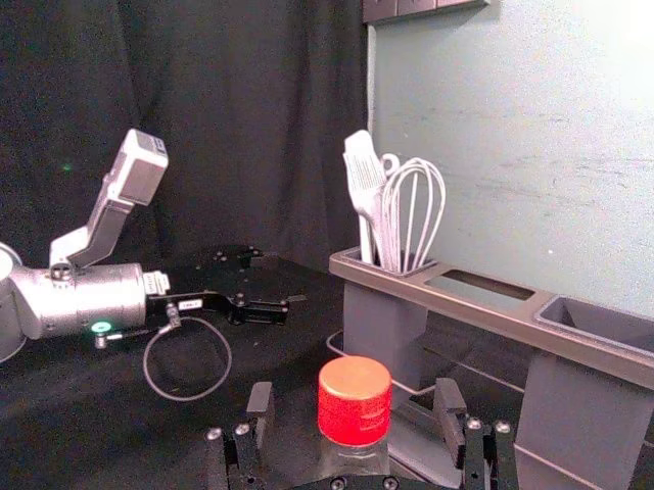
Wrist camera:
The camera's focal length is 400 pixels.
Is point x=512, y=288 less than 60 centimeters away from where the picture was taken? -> yes
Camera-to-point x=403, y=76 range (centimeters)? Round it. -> around 86 centimeters
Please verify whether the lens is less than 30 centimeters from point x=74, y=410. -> no
